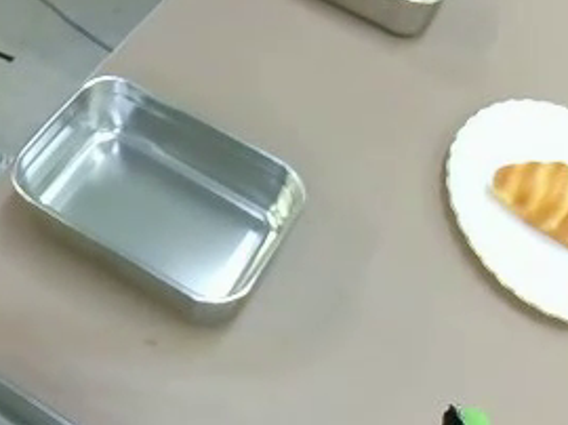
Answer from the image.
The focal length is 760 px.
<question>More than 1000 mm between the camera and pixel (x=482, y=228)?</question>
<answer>No.</answer>
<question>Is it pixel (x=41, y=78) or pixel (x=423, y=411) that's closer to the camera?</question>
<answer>Between pixel (x=41, y=78) and pixel (x=423, y=411), the one that comes first in depth is pixel (x=423, y=411).</answer>
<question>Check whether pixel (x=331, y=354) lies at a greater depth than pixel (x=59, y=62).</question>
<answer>No.</answer>
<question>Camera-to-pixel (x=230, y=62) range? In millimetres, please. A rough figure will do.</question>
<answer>Looking through the camera, pixel (x=230, y=62) is about 659 mm away.</answer>
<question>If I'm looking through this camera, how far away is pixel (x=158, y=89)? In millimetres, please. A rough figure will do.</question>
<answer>The estimated depth of pixel (x=158, y=89) from the camera is 626 mm.</answer>
